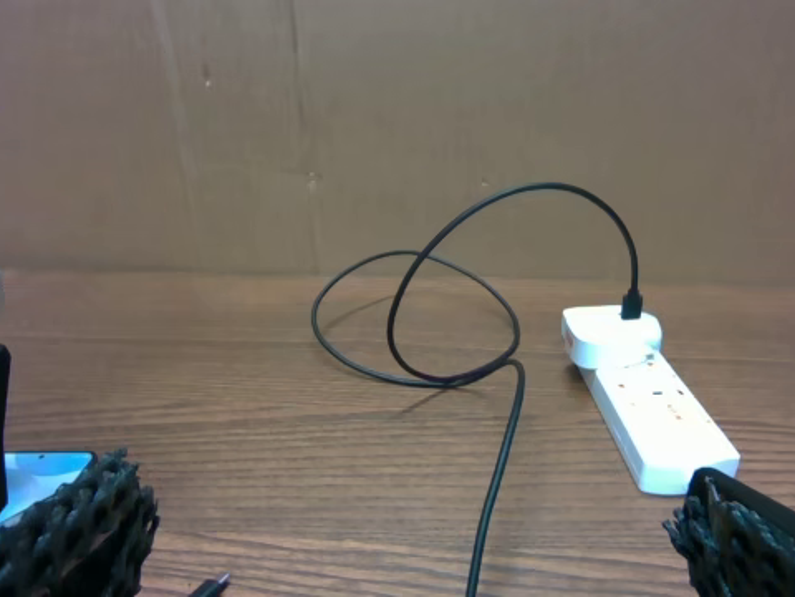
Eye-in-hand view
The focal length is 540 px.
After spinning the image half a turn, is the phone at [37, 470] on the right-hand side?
yes
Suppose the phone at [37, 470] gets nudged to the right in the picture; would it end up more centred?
yes
